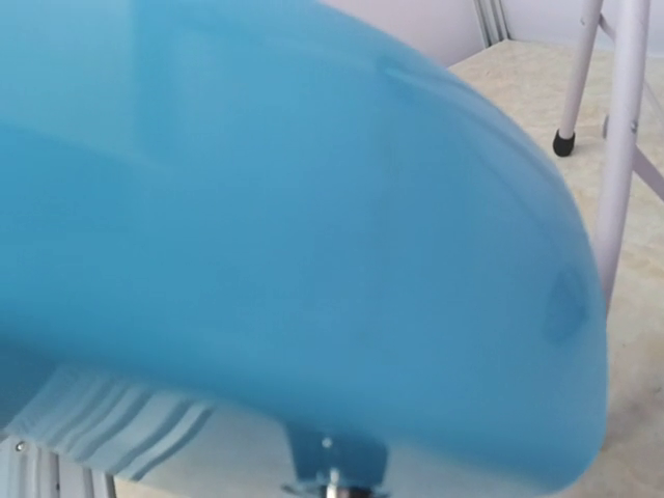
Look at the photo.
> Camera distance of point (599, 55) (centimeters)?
61.4 cm
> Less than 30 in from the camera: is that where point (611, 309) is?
Yes
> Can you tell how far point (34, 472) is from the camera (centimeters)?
36.8 cm
